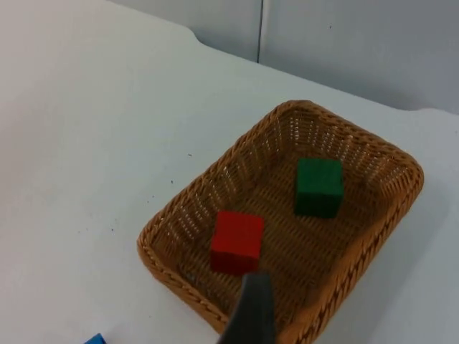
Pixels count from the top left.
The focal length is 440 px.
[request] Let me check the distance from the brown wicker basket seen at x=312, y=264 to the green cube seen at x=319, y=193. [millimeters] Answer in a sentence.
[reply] The direct distance between the brown wicker basket seen at x=312, y=264 and the green cube seen at x=319, y=193 works out to 79 millimeters.
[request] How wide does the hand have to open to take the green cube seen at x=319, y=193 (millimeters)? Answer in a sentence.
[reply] Edge to edge, the green cube seen at x=319, y=193 spans 50 millimeters.
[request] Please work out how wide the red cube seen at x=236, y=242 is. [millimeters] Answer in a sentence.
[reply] From the image, the width of the red cube seen at x=236, y=242 is estimated at 49 millimeters.
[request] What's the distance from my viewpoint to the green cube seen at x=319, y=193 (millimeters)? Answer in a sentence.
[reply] Relative to the camera, the green cube seen at x=319, y=193 sits at a depth of 475 millimeters.
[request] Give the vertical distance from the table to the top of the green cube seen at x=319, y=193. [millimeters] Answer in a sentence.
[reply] The top of the green cube seen at x=319, y=193 is 64 millimeters above the table.
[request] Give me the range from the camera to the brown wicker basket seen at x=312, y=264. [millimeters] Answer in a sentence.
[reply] The brown wicker basket seen at x=312, y=264 has a depth from the camera of 480 millimeters.
